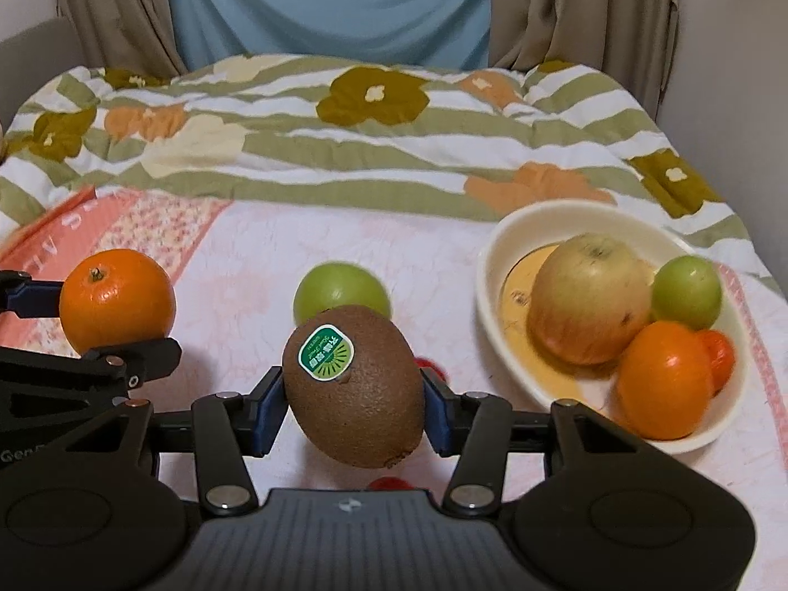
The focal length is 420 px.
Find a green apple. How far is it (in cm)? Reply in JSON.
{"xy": [343, 283], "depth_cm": 21.0}
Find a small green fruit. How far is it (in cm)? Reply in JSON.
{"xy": [685, 292], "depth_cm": 19.1}
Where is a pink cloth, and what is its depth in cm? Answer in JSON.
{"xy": [254, 247], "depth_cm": 30.8}
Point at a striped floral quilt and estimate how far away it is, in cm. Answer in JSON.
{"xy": [343, 130], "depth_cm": 81.9}
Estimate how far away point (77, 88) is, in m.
0.982
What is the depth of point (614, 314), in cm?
17.5
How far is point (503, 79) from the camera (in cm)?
101.3
